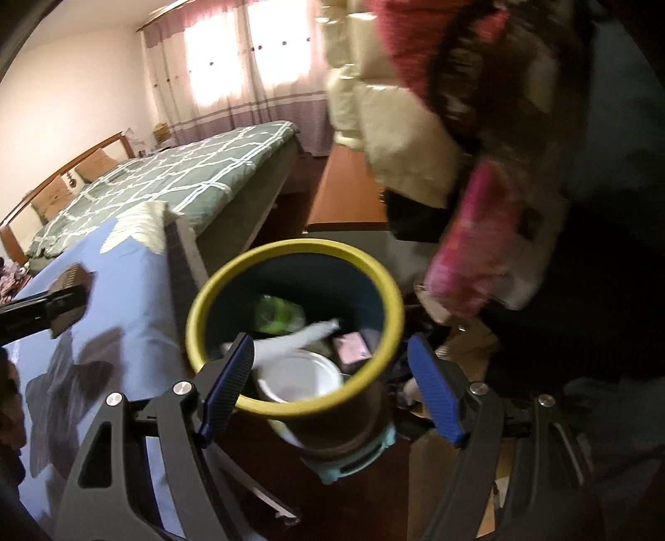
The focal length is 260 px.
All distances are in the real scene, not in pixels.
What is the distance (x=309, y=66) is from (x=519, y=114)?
113.58 inches

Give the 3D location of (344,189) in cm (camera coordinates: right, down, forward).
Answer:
(4.6, -25.3, 75.1)

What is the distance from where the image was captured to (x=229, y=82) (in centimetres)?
218.7

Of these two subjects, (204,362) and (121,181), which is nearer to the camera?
(204,362)

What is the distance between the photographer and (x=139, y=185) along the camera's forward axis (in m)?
1.29

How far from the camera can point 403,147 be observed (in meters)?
0.20

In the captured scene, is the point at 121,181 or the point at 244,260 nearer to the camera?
the point at 244,260

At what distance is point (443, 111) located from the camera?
147 mm

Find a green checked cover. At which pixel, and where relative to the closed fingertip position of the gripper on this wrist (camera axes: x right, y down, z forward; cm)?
[175, 179], offset (-82.6, -53.0, 99.5)

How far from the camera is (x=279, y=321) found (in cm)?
33.9

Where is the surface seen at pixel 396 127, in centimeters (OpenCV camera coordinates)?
(6.1, -13.2, 20.2)

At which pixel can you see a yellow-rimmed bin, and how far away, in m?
[291, 333], 0.341 m

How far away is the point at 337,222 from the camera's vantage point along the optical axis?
612 millimetres

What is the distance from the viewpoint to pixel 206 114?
8.017 ft

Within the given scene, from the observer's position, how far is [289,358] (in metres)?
0.30

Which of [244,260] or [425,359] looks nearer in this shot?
[425,359]

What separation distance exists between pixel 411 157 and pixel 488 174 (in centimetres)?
8.7

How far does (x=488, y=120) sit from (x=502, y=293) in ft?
0.46

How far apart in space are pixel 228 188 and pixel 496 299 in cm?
102.0
